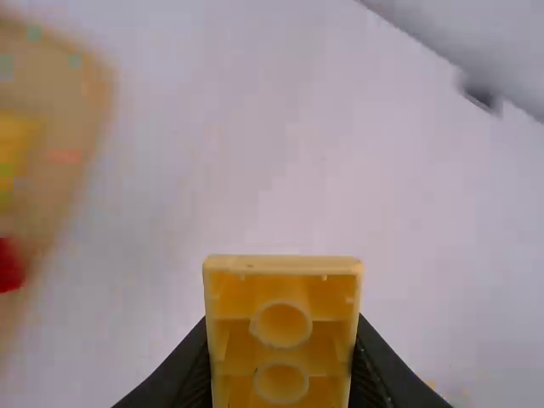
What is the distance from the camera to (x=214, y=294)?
0.238 ft

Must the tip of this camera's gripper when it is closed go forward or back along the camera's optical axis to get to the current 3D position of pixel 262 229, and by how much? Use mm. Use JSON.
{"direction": "forward", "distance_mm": 177}

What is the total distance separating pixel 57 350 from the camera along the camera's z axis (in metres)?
0.213

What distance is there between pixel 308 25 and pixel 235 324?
0.306 m

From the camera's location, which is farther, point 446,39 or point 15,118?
point 446,39

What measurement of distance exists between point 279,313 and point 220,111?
0.224 m

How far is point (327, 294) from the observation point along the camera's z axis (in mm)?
73

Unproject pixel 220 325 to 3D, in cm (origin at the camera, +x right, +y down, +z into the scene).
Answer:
(-1.3, 2.6, 7.4)

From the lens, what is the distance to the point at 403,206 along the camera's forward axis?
32.8cm

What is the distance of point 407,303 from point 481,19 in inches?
11.86

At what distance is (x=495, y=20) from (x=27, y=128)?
42.9 centimetres

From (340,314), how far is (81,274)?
0.687 ft

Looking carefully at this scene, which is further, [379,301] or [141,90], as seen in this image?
[379,301]

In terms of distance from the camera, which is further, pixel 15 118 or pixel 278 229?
pixel 278 229

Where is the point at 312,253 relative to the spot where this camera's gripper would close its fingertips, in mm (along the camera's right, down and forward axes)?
(28, 6, 192)

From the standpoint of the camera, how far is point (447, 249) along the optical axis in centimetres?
34.5

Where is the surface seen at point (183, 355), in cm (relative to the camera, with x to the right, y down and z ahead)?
(-1.9, 3.0, 6.6)

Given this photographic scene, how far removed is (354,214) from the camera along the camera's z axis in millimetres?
306

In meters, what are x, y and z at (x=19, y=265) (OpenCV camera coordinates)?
(-0.162, 0.036, 0.204)

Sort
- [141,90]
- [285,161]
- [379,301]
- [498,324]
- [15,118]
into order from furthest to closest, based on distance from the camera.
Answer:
[498,324] > [379,301] > [285,161] > [141,90] > [15,118]

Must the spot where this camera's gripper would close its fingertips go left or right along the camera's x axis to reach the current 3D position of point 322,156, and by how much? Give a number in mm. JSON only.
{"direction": "right", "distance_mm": 38}

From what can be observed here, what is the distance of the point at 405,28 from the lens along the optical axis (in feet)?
1.224

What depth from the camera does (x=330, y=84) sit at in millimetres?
310

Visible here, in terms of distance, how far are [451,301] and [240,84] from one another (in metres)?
0.298

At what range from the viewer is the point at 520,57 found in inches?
14.59

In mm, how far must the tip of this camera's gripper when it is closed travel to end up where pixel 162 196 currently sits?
179

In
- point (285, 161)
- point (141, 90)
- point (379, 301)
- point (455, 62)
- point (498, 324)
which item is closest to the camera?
point (141, 90)
